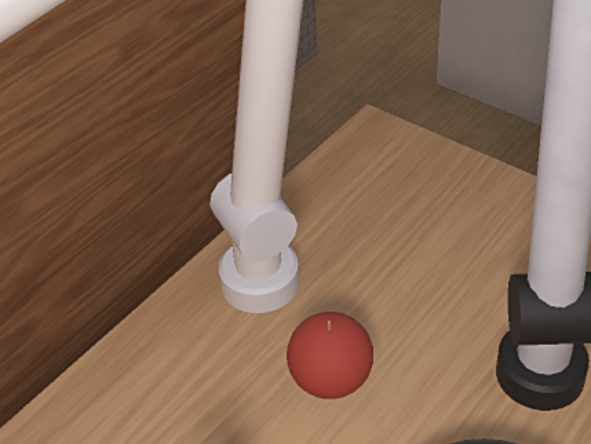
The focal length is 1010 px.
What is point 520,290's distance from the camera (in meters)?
0.85

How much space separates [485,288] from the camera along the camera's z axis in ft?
3.37

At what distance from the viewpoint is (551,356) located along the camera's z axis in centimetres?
88.6

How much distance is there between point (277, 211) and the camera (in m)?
0.94

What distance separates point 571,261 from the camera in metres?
0.82

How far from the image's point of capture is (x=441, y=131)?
222.2 centimetres

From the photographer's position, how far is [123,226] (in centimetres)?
128.8

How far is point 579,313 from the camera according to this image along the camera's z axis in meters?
0.85
